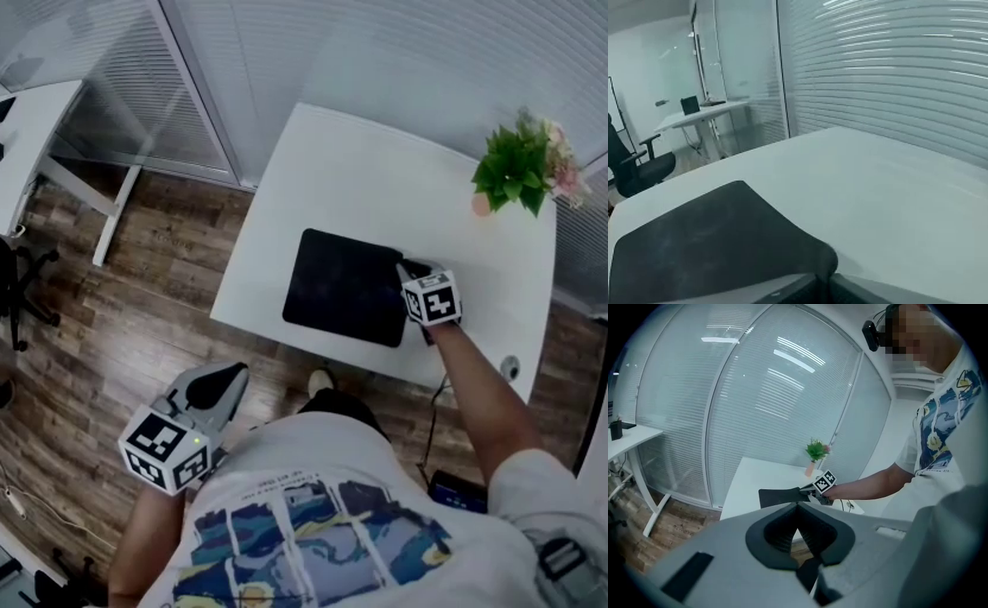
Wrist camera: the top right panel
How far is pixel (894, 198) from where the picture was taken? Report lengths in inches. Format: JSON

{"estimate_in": 8.2}

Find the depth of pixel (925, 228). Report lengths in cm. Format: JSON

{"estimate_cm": 15.1}

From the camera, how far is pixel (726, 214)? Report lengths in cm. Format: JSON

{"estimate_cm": 19.8}

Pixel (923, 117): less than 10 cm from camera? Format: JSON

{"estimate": false}

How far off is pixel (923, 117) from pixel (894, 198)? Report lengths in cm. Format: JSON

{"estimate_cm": 25.9}

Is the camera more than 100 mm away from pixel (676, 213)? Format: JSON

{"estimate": true}

